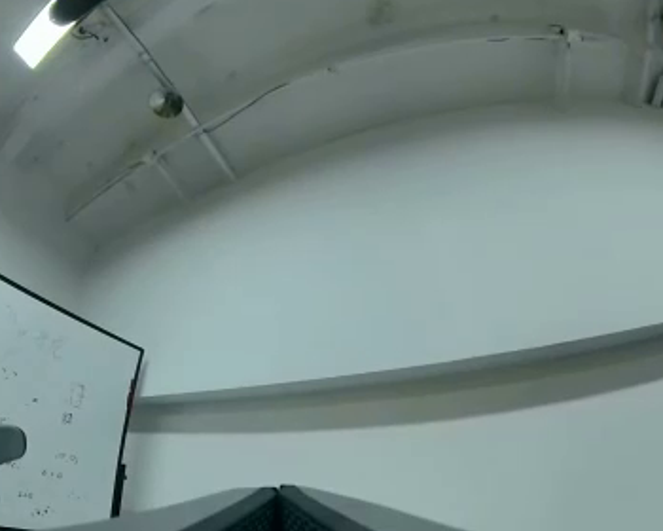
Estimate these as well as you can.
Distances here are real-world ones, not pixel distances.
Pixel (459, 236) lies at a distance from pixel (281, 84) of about 1.27 m.
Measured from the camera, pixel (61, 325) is 0.81 m away.
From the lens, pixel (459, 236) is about 1.12 m away.
